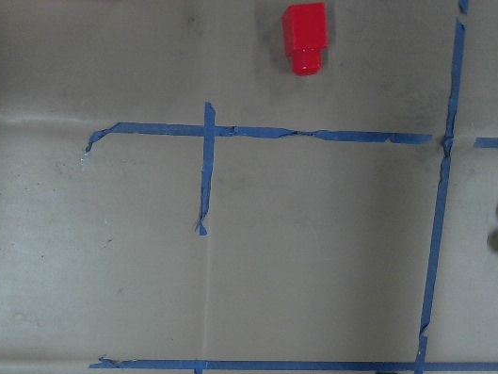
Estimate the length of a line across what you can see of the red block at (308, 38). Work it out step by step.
True span ≈ 3.7 cm
Opposite edges: (285, 41), (327, 37)
Span in pixels = sqrt((327 - 285)^2 + (41 - 37)^2) = 42 px
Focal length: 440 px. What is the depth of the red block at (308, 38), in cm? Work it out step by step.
Distance = focal length * true span / span in pixels = 440 * 3.7 / 42 = 38.8 cm
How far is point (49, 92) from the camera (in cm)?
40.8
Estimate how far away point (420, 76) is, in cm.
42.3
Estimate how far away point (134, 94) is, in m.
0.41
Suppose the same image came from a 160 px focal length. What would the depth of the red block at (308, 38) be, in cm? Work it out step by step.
Distance = focal length * true span / span in pixels = 160 * 3.7 / 42 = 14.1 cm
